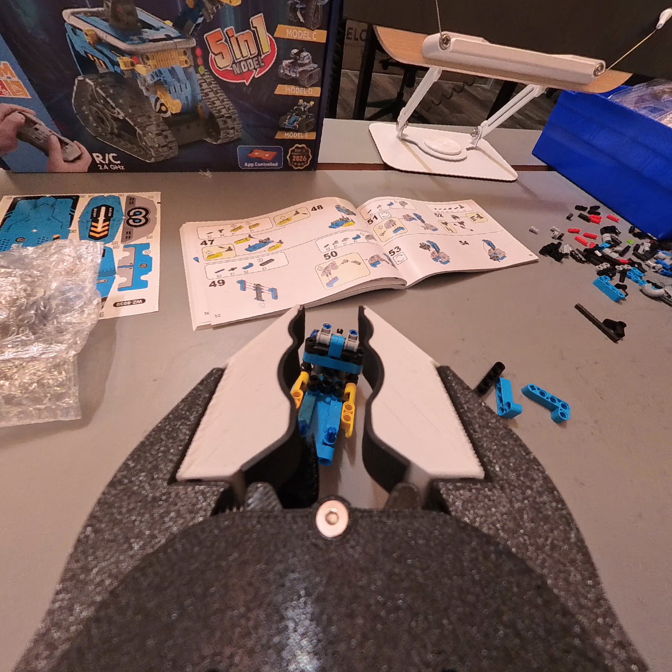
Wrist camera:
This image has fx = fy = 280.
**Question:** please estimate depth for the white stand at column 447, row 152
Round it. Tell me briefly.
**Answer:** I'd estimate 18 in.

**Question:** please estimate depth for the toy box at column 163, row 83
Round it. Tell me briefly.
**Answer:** I'd estimate 10 in.

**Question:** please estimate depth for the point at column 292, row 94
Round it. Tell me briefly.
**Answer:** I'd estimate 12 in.

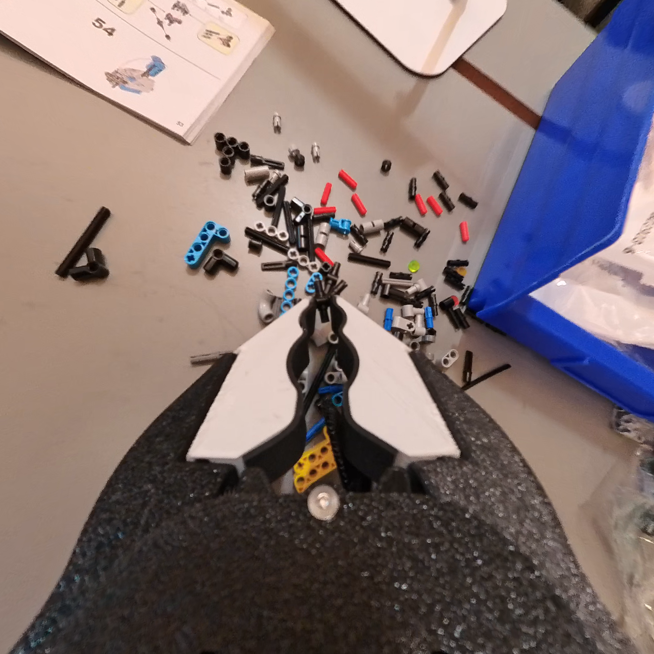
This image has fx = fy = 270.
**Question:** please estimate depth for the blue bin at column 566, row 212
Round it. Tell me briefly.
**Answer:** I'd estimate 6 in.

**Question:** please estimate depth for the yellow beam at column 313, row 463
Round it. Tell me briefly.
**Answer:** I'd estimate 6 in.

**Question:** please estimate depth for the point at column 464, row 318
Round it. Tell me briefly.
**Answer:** I'd estimate 8 in.

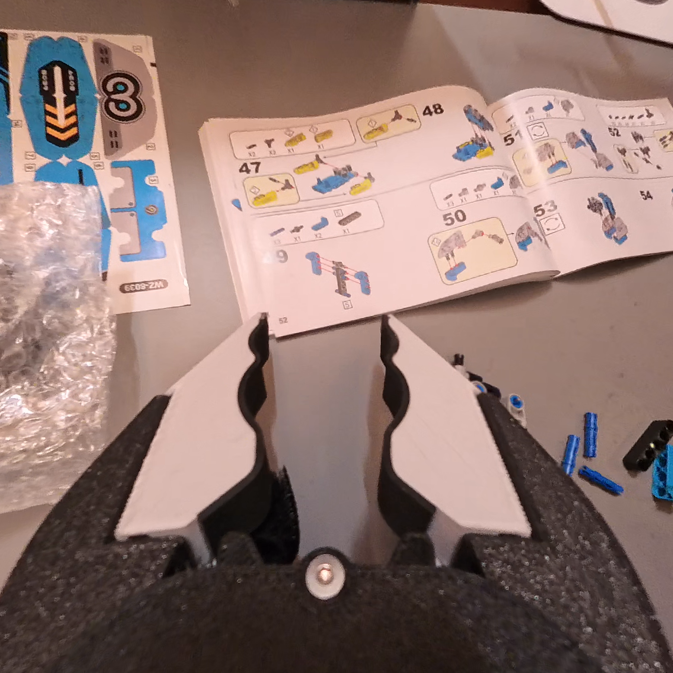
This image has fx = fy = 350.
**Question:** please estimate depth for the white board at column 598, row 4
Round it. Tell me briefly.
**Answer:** I'd estimate 12 in.

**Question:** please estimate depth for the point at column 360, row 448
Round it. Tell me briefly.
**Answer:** I'd estimate 7 in.

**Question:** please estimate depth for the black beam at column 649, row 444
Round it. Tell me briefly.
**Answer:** I'd estimate 8 in.

